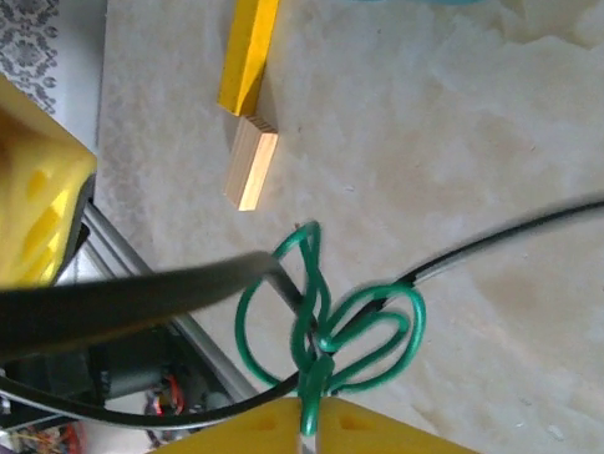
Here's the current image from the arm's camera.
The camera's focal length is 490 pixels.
The straight-line distance between the pale wooden block located at (248, 164) and the beige table located at (556, 120) is 20 centimetres.
The straight-line distance between the spot at (504, 233) and the yellow block located at (245, 45) is 21 centimetres.
The straight-line distance between the spot at (506, 71) and the spot at (467, 79) is 2 centimetres.
The straight-line distance between the spot at (543, 450) and the spot at (101, 54) is 64 centimetres.
